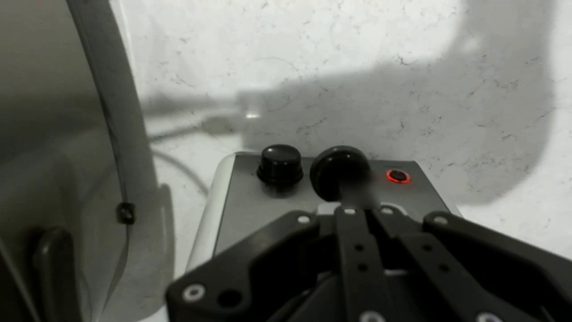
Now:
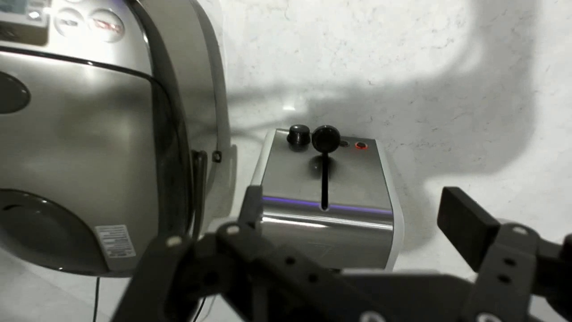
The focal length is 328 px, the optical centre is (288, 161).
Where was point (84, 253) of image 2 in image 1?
out of view
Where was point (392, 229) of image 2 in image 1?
out of view
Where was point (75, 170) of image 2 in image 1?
out of view
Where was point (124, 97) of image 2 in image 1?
out of view
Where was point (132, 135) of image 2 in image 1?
out of view
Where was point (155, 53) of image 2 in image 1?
out of view
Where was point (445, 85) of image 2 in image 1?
[533, 58]
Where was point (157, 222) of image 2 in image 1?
out of view
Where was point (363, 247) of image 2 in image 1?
out of view
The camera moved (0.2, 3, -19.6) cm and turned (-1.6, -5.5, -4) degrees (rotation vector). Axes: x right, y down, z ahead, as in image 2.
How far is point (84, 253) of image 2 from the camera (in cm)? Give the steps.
Same point in image 1: out of view, so can't triangulate
Depth by eye ≈ 31.4 cm
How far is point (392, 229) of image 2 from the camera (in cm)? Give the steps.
Same point in image 1: out of view, so can't triangulate
Depth by eye ≈ 30.4 cm
